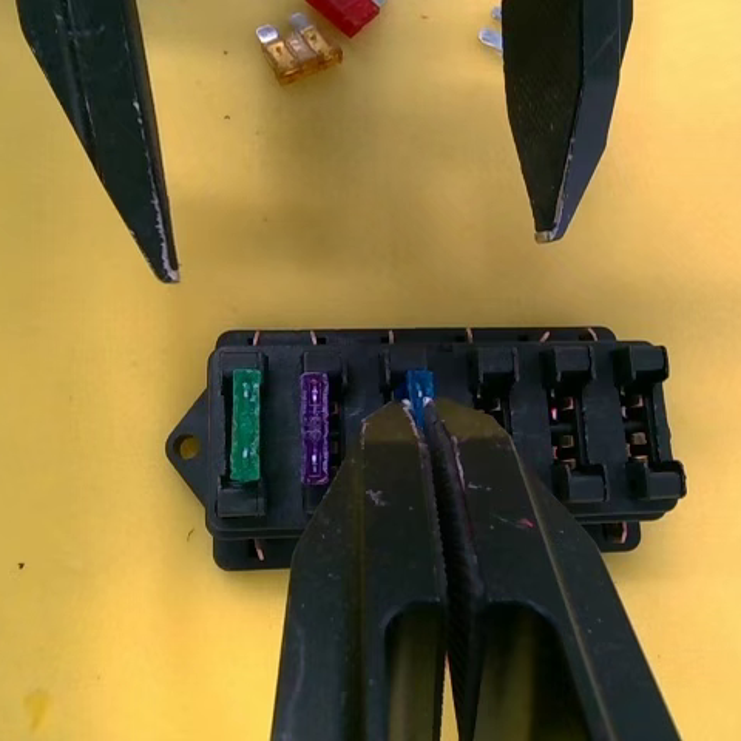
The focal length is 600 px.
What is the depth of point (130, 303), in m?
0.142
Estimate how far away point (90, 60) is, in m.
0.085
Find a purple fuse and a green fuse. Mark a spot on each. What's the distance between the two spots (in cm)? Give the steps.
Purple fuse: pixel (312, 382), depth ~ 12.2 cm
Green fuse: pixel (244, 456), depth ~ 11.8 cm
Offset in the image plane ~ 2.0 cm
Depth offset = 12.2 - 11.8 = 0.4 cm
Straight-line distance = sqrt(offset in the image plane**2 + depth offset**2) = sqrt(2.0**2 + 0.4**2) = 2.0 cm
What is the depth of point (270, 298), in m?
0.147
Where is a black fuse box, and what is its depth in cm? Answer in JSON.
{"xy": [576, 397], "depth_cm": 12.8}
